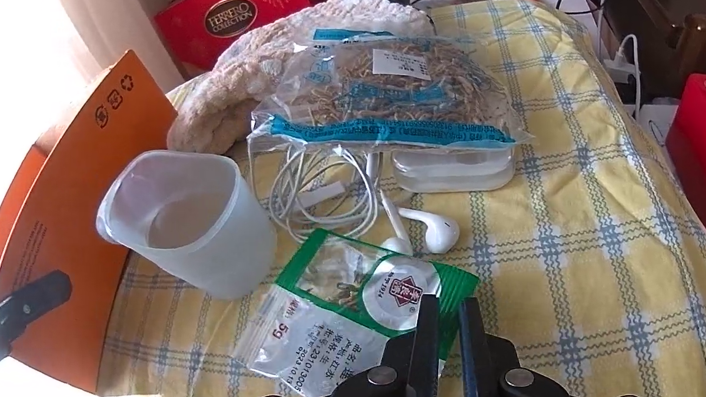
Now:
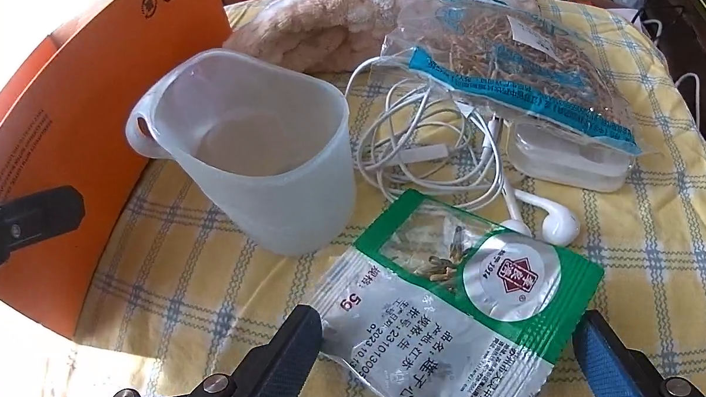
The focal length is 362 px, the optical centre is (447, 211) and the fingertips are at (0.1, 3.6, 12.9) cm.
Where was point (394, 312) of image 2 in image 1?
[314, 335]
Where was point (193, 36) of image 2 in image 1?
[144, 129]
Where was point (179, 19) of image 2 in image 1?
[129, 119]
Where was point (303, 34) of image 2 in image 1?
[222, 112]
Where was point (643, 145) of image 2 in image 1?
[519, 135]
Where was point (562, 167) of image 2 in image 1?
[442, 177]
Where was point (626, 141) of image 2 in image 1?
[490, 139]
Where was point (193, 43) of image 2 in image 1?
[145, 136]
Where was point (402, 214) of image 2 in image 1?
[312, 251]
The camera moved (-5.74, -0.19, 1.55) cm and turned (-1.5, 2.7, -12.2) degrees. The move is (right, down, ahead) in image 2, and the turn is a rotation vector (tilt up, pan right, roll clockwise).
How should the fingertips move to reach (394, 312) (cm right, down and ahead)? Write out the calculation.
Same point in image 1: (314, 335)
Lens distortion: too large to triangulate
Depth ≈ 11.3 cm
Right of the camera ≈ -1.7 cm
Down from the camera ≈ 3.3 cm
From the fingertips = (right, down, depth) − fingertips = (-1.7, 3.3, 11.3) − (0.1, 3.6, 12.9) = (-1.8, -0.3, -1.6) cm
Between the fingers? yes
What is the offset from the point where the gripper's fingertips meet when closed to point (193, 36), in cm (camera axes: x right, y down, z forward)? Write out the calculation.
Same point in image 1: (144, 129)
Lens distortion: too large to triangulate
Depth ≈ 17.0 cm
Right of the camera ≈ -16.4 cm
Down from the camera ≈ -11.3 cm
From the fingertips = (right, down, depth) − fingertips = (-16.4, -11.3, 17.0) − (0.1, 3.6, 12.9) = (-16.5, -14.9, 4.1) cm
Between the fingers? no
